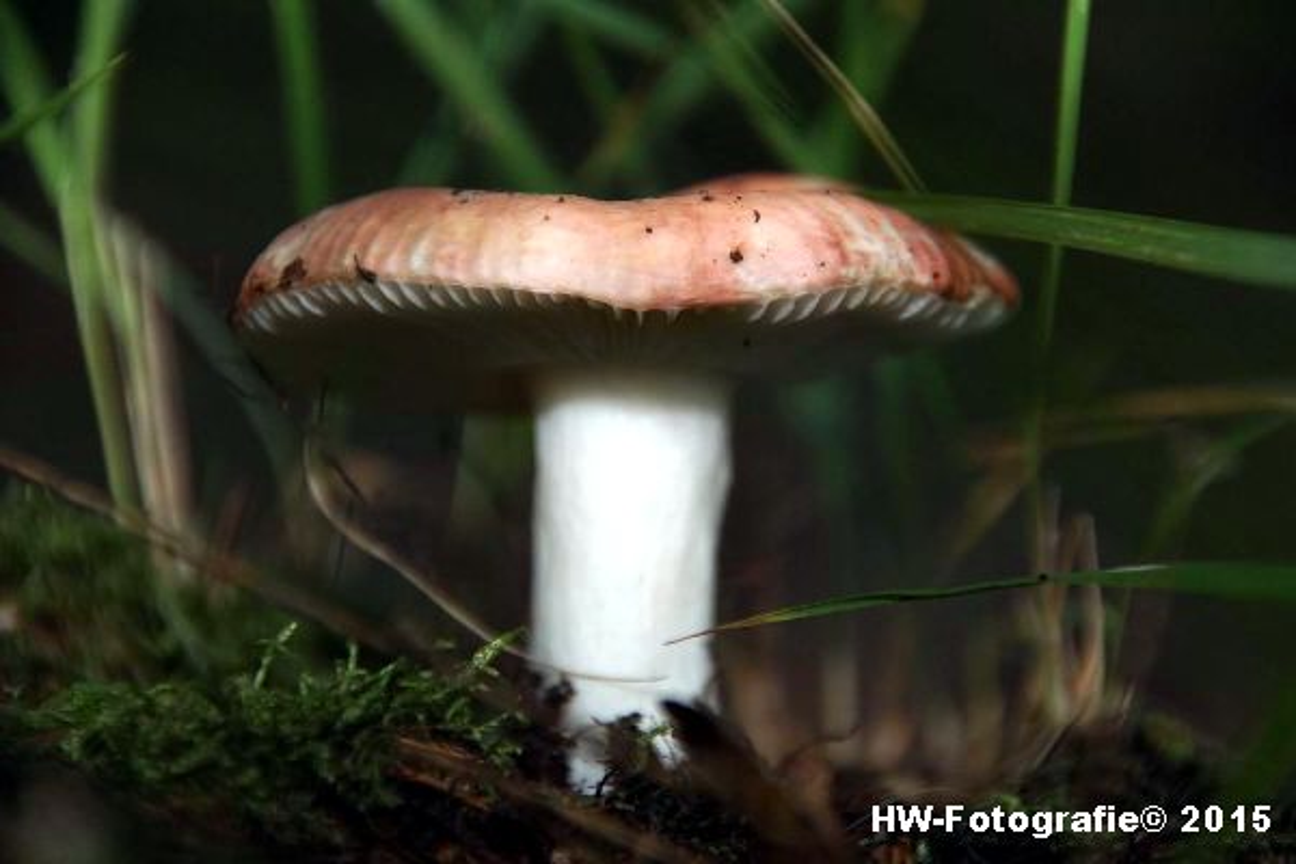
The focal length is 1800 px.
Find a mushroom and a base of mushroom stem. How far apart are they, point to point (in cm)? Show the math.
Mushroom: at (610, 370), depth ≈ 18.9 cm
Base of mushroom stem: at (625, 541), depth ≈ 18.9 cm
Offset across the image ≈ 1.8 cm
Depth offset = 18.9 − 18.9 = 0.0 cm
Total distance = √(offset across the image² + depth offset²) = √(1.8² + 0.0²) = 1.8 cm
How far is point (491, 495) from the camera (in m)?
0.24
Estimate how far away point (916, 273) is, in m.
0.17
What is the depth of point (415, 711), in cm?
15.5
